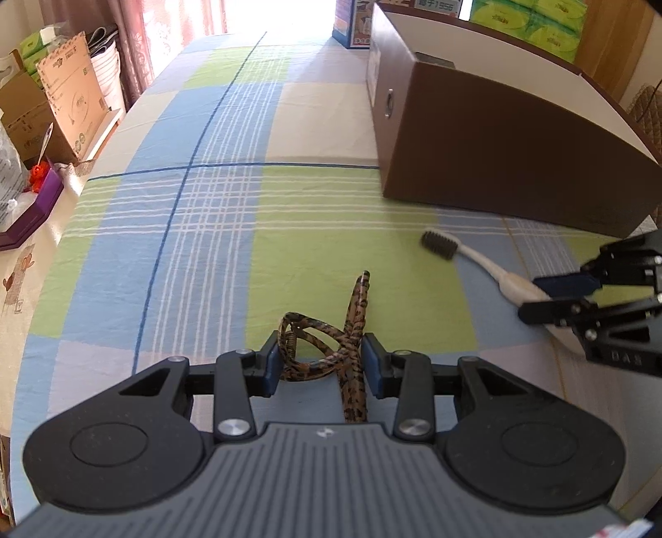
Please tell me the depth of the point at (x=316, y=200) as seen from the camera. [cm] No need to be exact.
24 centimetres.
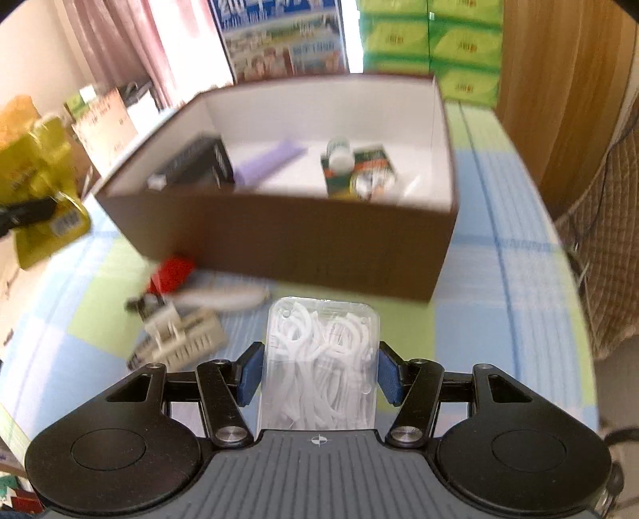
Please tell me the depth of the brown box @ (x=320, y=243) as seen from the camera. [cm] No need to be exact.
22 centimetres.
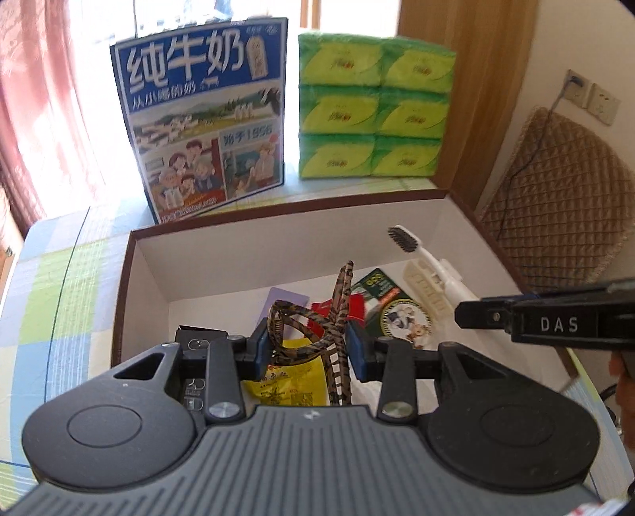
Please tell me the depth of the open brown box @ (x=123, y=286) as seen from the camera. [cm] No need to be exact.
20 centimetres.
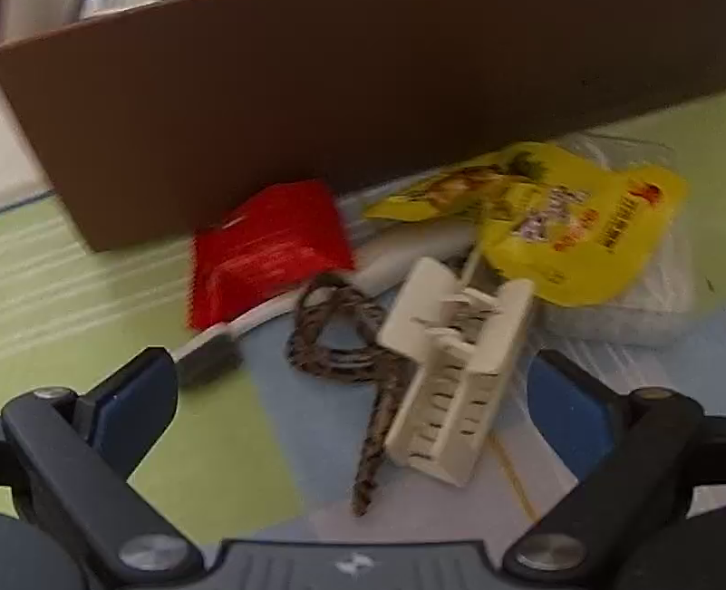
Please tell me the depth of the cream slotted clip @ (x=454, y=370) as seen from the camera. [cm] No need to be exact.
21 centimetres.
